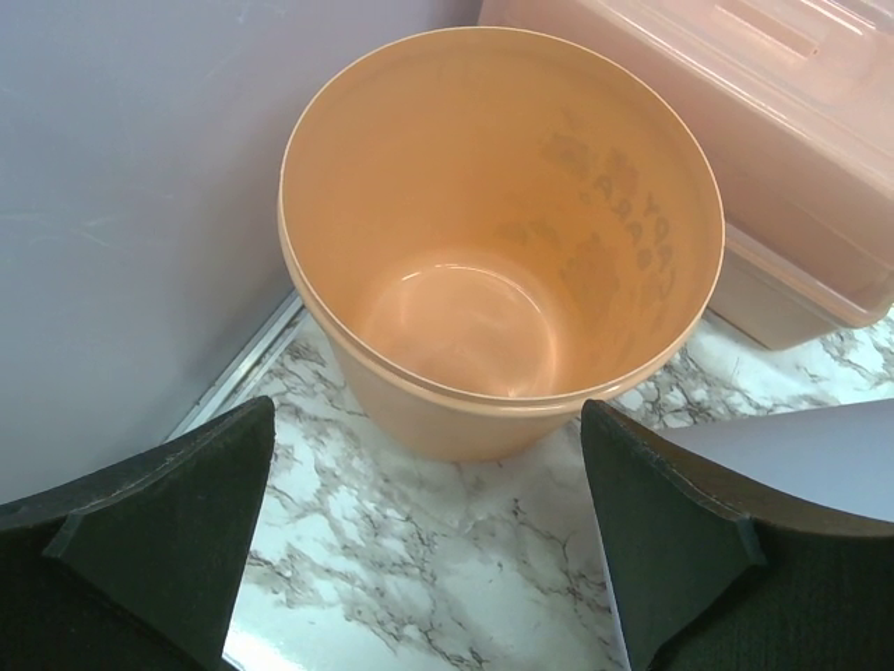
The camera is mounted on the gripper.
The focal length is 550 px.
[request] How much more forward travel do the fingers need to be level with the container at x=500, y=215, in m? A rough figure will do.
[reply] 0.31
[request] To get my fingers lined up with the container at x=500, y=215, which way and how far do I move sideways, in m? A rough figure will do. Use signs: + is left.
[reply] -0.05
